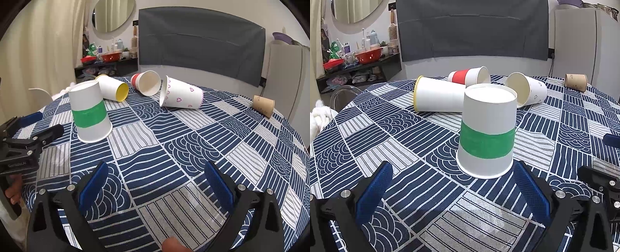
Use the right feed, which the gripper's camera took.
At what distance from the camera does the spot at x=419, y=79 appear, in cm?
Close to 26.1 centimeters.
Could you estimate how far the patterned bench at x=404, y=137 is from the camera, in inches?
Roughly 9.0 inches from the viewpoint.
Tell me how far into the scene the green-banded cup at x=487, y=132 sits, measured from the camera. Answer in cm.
About 14.0 centimeters from the camera.
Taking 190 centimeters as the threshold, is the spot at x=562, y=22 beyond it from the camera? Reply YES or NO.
NO
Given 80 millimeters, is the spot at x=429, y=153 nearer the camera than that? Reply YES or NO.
NO
